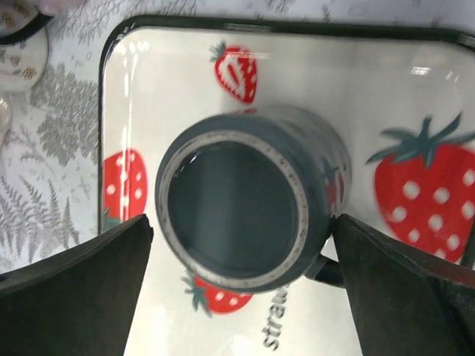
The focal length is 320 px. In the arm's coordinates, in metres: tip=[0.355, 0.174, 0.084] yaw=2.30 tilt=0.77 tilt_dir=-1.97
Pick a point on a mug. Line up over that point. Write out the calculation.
Mug: at (254, 179)
Where the gripper would land: (241, 221)
Error right in the image ≈ 0.011 m
Error up in the image ≈ 0.023 m
Image right, in the arm's axes = (cos(yaw), sin(yaw)) = (cos(2.30), sin(2.30)) = (-0.666, 0.746)
Image up, in the arm's axes = (-sin(yaw), cos(yaw)) = (-0.746, -0.666)
Move = error right · image right + error up · image up = 0.011 · (-0.666, 0.746) + 0.023 · (-0.746, -0.666) = (-0.024, -0.007) m
Target = tip + move = (0.355, 0.174) + (-0.024, -0.007) = (0.331, 0.167) m
Distance to move = √((-0.024)² + (-0.007)²) = 0.025 m
Lined up to begin with (within 0.02 m)? 0.025 ≥ 0.02, so no
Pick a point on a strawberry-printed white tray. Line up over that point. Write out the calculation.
Strawberry-printed white tray: at (414, 89)
Where the gripper would land: (241, 221)
Error right in the image ≈ 0.072 m
Error up in the image ≈ 0.063 m
Image right, in the arm's axes = (cos(yaw), sin(yaw)) = (cos(2.30), sin(2.30)) = (-0.666, 0.746)
Image up, in the arm's axes = (-sin(yaw), cos(yaw)) = (-0.746, -0.666)
Move = error right · image right + error up · image up = 0.072 · (-0.666, 0.746) + 0.063 · (-0.746, -0.666) = (-0.095, 0.012) m
Target = tip + move = (0.355, 0.174) + (-0.095, 0.012) = (0.260, 0.186) m
Distance to move = √((-0.095)² + 0.012²) = 0.096 m
Lined up to begin with (within 0.02 m)? 0.096 ≥ 0.02, so no
